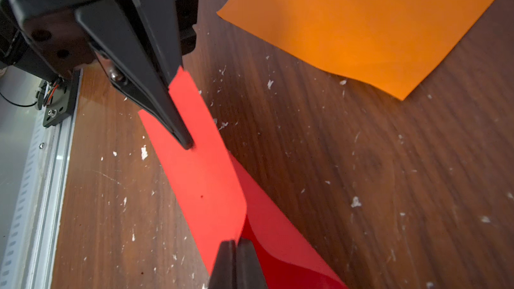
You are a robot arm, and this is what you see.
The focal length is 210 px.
the orange paper sheet seen at (369, 7) forward distance from tips along the tool axis:
11.3 centimeters
gripper-frame vertical shift to the orange paper sheet seen at (369, 7):
9.4 centimeters up
sideways offset of the red paper seen at (214, 215) from fingertips:
0.7 centimeters left
